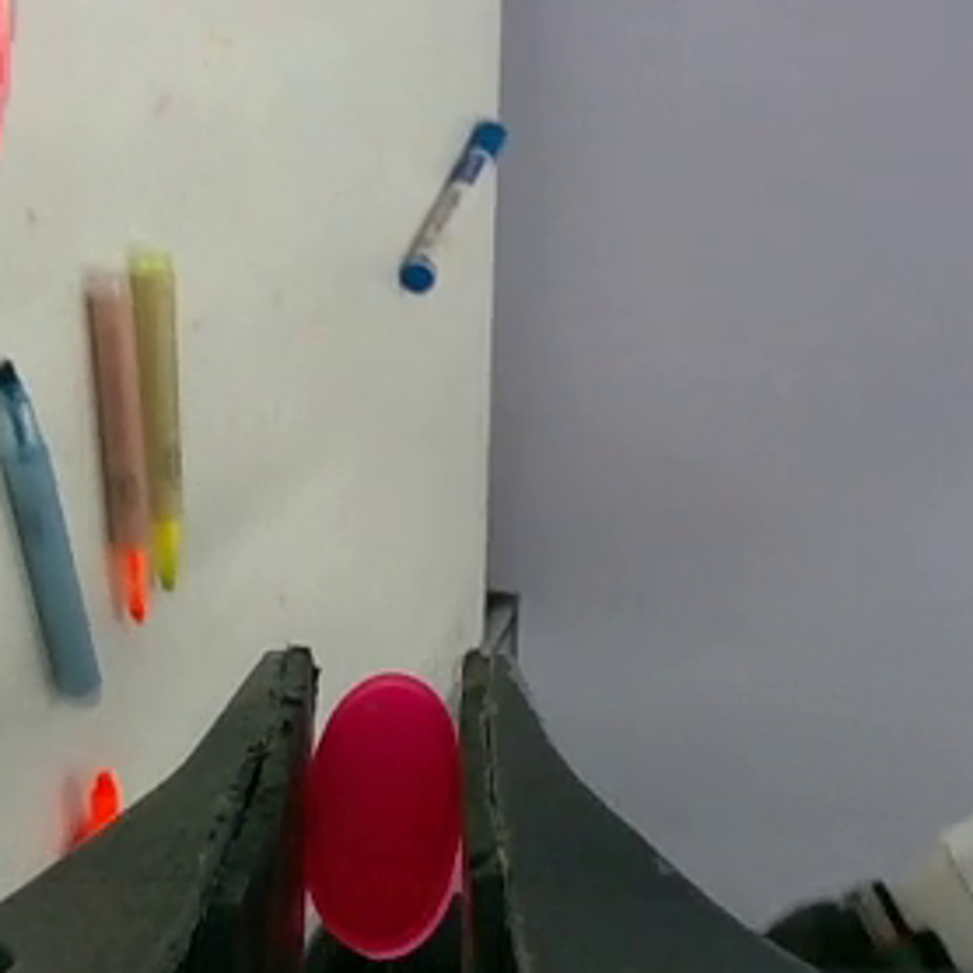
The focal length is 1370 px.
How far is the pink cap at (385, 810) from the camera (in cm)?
12.7
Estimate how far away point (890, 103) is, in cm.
75.3
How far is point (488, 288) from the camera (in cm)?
78.3
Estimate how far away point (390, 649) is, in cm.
67.2
